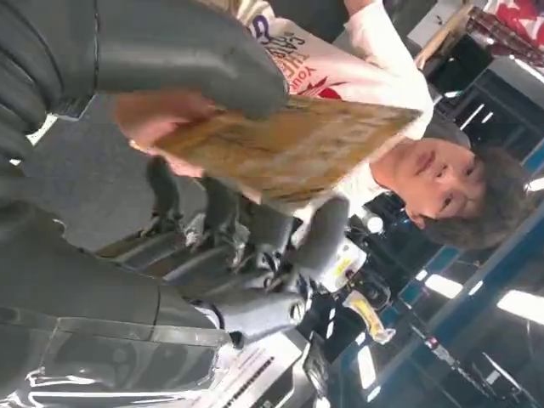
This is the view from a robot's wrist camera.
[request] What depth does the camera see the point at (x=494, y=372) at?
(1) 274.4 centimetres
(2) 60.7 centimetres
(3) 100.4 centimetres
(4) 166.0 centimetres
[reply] (4) 166.0 centimetres
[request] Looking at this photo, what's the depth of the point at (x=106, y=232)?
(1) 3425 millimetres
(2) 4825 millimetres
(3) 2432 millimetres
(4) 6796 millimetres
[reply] (3) 2432 millimetres
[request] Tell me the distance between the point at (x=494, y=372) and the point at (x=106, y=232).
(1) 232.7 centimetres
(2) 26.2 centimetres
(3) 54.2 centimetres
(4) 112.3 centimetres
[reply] (1) 232.7 centimetres
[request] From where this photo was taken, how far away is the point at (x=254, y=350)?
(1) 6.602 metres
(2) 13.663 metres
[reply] (1) 6.602 metres
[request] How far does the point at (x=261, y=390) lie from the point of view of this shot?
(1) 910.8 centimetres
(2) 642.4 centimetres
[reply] (2) 642.4 centimetres
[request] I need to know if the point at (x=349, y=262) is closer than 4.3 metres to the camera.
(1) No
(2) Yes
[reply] (2) Yes
